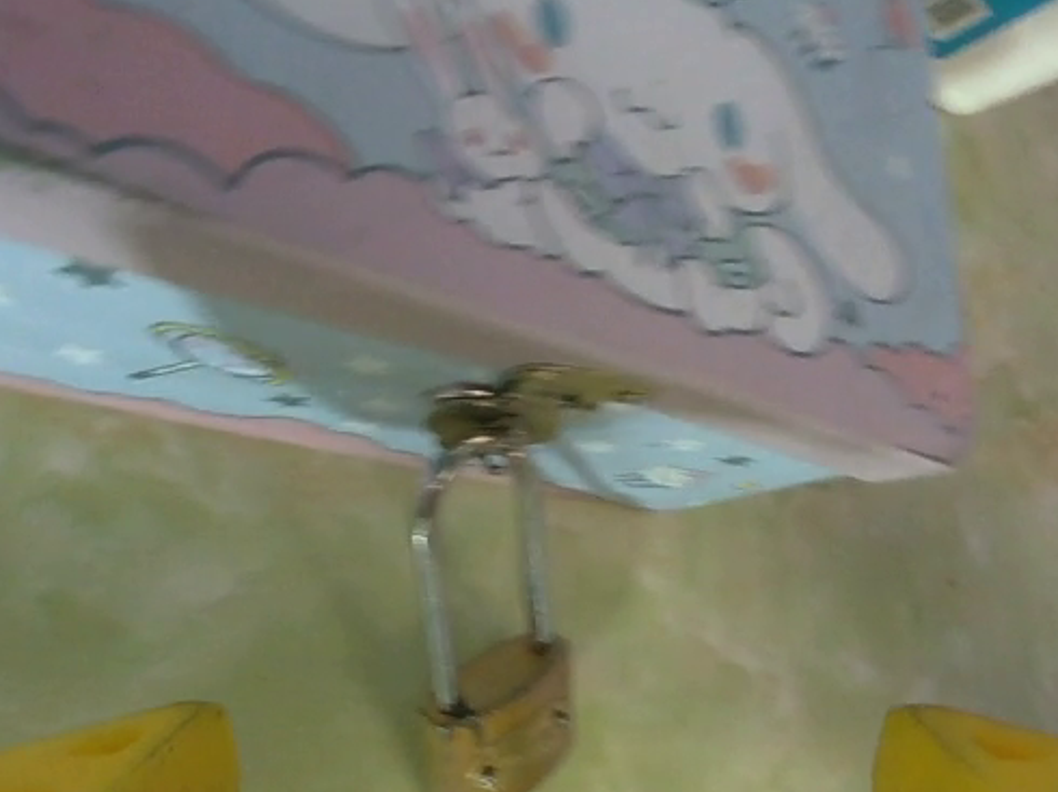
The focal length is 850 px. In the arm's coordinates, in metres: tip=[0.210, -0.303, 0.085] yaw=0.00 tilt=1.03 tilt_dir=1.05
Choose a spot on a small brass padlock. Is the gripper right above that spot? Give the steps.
Small brass padlock: pixel (495, 724)
Where the gripper would land: (296, 700)
Gap right in the image ≈ 0.028 m
Gap up in the image ≈ -0.004 m
Image right, in the arm's axes = (cos(yaw), sin(yaw)) = (cos(0.00), sin(0.00)) = (1.000, 0.000)
Image up, in the arm's axes = (-sin(yaw), cos(yaw)) = (0.000, 1.000)
Move = gap right × image right + gap up × image up = 0.028 × (1.000, 0.000) + (-0.004) × (0.000, 1.000) = (0.028, -0.004) m
New position = tip + move = (0.210, -0.303) + (0.028, -0.004) = (0.238, -0.307) m
Length of the move = √(0.028² + (-0.004)²) = 0.028 m
Lined up (within 0.02 m)? 0.028 ≥ 0.02, so no
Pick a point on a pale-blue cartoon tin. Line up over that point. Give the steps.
Pale-blue cartoon tin: pixel (568, 152)
Where the gripper would land: (296, 700)
Gap right in the image ≈ -0.004 m
Gap up in the image ≈ 0.066 m
Image right, in the arm's axes = (cos(yaw), sin(yaw)) = (cos(0.00), sin(0.00)) = (1.000, 0.000)
Image up, in the arm's axes = (-sin(yaw), cos(yaw)) = (0.000, 1.000)
Move = gap right × image right + gap up × image up = -0.004 × (1.000, 0.000) + 0.066 × (0.000, 1.000) = (-0.004, 0.066) m
New position = tip + move = (0.210, -0.303) + (-0.004, 0.066) = (0.206, -0.237) m
Length of the move = √((-0.004)² + 0.066²) = 0.066 m
Lined up to begin with (within 0.02 m)? 0.066 ≥ 0.02, so no
